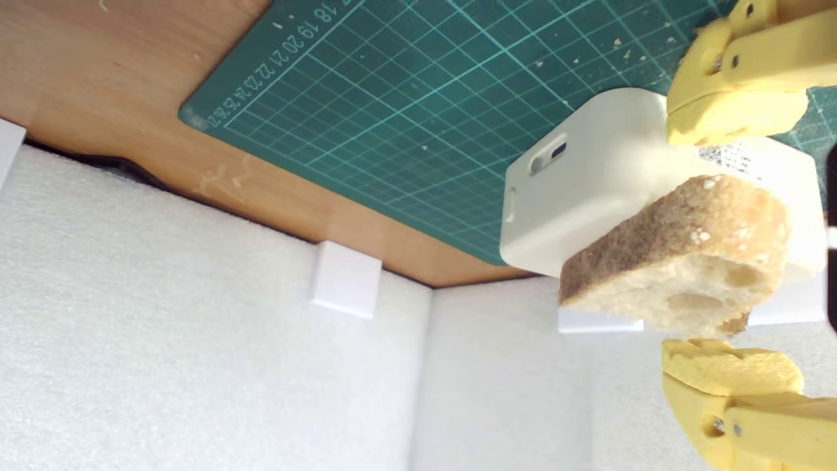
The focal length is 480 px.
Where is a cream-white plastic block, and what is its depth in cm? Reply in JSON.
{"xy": [347, 270], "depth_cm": 51.0}
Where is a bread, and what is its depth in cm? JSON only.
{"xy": [684, 250], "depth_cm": 18.1}
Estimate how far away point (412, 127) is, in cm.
28.1
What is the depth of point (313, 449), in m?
0.472
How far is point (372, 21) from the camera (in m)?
0.213
